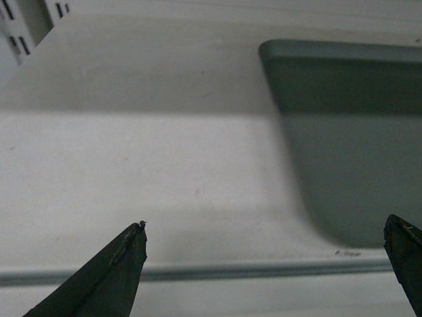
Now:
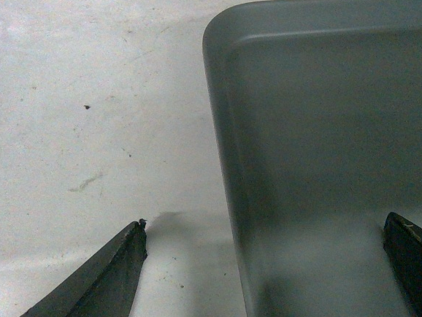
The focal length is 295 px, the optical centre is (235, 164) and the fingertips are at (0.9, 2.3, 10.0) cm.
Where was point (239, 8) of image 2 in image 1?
[275, 40]
